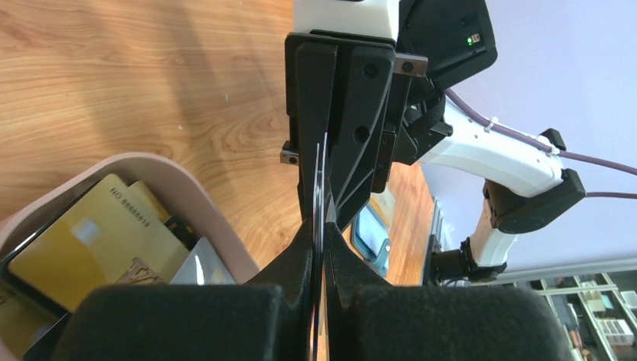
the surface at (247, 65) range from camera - 12.7 inches
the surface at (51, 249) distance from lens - 4.9 inches
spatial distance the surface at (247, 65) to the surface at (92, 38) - 5.8 inches
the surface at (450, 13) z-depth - 8.6 inches
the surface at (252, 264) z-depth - 7.8 inches
